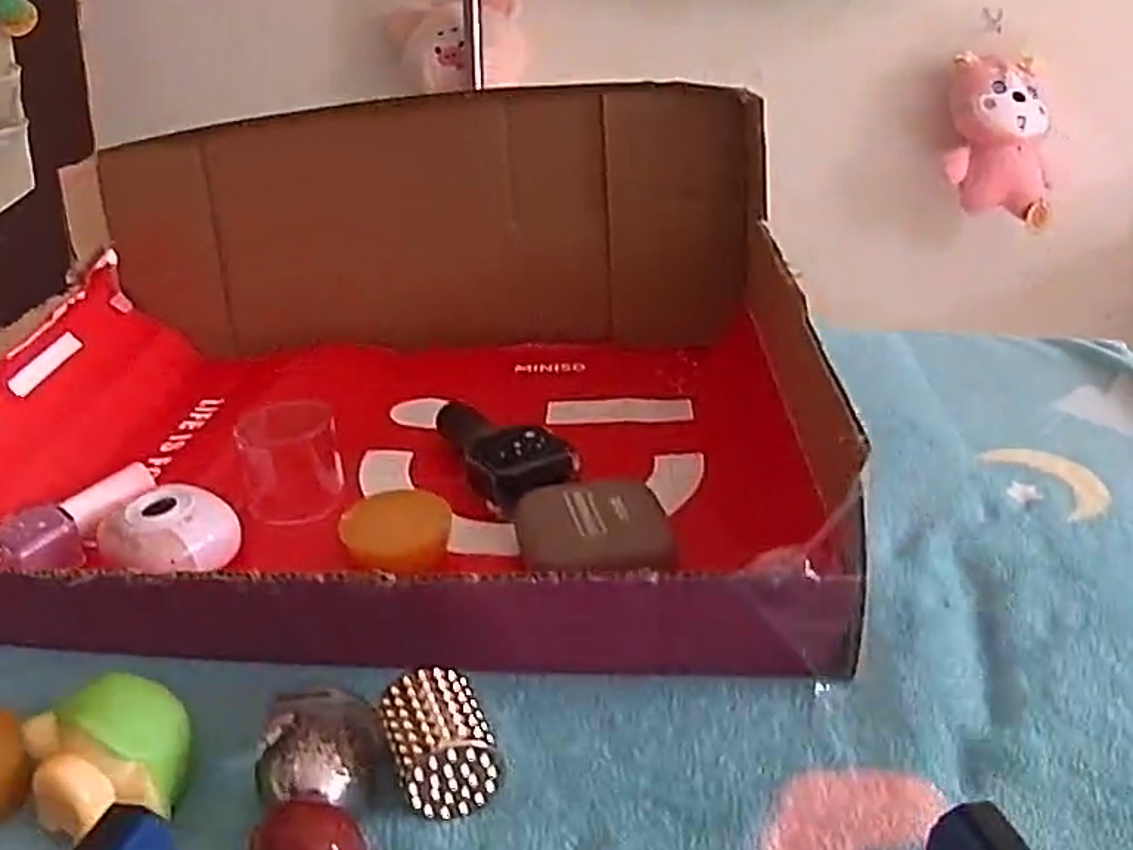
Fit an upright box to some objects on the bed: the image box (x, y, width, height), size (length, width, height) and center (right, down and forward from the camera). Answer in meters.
- silver round object: [255, 688, 133, 125], [0.029, 0.025, 0.025], [-0.058, 0.082, 0.200] m
- gold studded cylinder: [378, 668, 125, 152], [0.027, 0.023, 0.023], [-0.031, 0.078, 0.207] m

